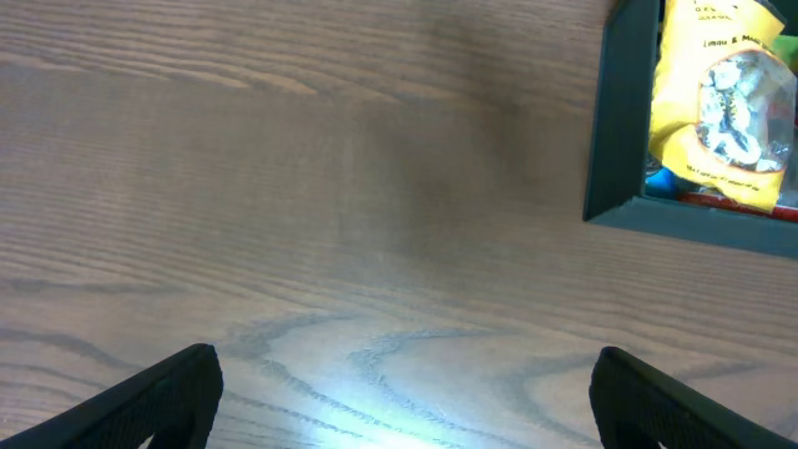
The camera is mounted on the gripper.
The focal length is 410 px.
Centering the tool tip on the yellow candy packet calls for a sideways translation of 0.211 meters right.
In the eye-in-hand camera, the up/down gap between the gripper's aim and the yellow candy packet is 0.039 meters up.
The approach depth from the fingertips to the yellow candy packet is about 0.205 meters.
